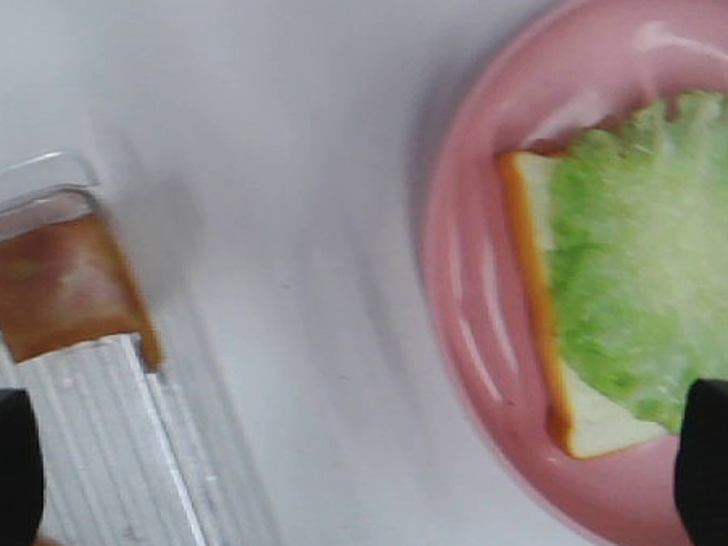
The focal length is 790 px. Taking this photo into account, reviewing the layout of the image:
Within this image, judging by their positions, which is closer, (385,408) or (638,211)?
(638,211)

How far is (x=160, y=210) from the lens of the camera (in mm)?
289

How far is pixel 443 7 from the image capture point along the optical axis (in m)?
0.29

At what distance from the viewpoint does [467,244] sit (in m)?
0.29

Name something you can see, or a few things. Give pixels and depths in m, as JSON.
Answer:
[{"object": "lettuce leaf", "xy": [701, 285], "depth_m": 0.284}]

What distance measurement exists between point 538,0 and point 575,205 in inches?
3.25

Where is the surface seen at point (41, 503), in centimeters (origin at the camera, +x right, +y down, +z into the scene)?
(-4.9, 3.5, 12.3)

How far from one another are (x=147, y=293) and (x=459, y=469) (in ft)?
0.44

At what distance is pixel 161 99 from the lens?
0.939 feet

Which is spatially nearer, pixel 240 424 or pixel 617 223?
pixel 617 223

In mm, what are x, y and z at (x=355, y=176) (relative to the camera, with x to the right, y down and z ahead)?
(-3, -36, 295)

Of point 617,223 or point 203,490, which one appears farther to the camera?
point 203,490

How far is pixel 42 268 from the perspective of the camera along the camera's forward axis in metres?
0.28

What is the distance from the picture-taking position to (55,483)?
0.29 metres

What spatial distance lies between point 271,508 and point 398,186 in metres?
0.13

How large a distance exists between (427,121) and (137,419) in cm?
15.3

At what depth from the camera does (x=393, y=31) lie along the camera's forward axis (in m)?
0.29

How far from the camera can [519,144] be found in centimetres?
29.2
